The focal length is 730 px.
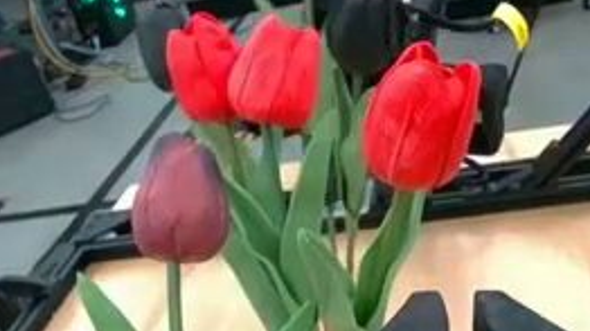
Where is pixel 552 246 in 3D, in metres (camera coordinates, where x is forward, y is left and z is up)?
(0.665, -0.244, -0.077)

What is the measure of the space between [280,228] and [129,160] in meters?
3.222

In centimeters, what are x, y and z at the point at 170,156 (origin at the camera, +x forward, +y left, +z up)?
(26.6, 4.3, 0.3)

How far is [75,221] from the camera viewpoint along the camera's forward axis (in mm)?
3047

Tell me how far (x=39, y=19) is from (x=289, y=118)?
475.5 cm

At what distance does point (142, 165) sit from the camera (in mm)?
3402

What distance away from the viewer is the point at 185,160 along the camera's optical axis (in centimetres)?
26.4

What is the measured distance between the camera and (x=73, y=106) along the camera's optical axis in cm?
440.1

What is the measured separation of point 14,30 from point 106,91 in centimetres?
79.7

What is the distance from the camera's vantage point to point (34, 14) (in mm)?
4722

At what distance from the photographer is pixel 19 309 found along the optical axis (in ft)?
2.633

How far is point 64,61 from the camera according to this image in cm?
468.1

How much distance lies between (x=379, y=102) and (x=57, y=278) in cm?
66.8

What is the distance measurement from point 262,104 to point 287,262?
2.75 inches

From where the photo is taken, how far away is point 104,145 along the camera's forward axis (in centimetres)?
375.6

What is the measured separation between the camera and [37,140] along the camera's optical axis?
158.41 inches

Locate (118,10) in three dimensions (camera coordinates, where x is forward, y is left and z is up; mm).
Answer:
(5271, 1192, 1060)

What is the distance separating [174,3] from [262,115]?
1.174 meters
